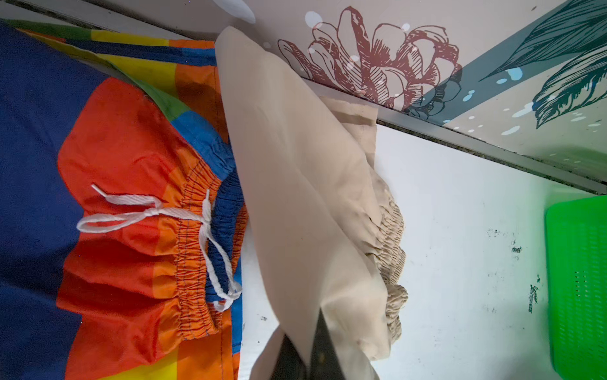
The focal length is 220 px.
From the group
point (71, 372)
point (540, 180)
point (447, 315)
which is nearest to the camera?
point (71, 372)

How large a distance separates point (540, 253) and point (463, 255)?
203 millimetres

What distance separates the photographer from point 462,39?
230 mm

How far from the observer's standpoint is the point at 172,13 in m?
0.239

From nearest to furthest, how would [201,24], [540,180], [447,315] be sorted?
[201,24] → [447,315] → [540,180]

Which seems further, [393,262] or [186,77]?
[393,262]

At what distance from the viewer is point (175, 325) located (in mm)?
197

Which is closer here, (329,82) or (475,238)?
(329,82)

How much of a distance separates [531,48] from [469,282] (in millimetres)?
314

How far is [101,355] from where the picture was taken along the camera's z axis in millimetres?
177

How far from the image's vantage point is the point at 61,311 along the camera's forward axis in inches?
6.97

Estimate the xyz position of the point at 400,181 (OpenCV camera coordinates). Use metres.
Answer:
(0.145, -0.012, 0.329)

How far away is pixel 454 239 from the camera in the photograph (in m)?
0.356

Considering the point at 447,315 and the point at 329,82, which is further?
the point at 447,315

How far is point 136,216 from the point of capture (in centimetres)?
17.9

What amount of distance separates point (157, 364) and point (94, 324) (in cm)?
6.2

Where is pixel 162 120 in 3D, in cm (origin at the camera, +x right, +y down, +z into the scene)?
(-11.1, -5.1, 17.3)

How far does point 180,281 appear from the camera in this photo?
201 millimetres

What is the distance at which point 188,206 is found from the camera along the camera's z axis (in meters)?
0.195

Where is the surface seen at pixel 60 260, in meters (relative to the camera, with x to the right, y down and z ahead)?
(-0.198, 0.054, 0.181)

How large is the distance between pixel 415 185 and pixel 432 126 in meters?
0.115

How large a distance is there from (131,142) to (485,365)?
0.561 metres

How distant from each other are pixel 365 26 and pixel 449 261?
338mm
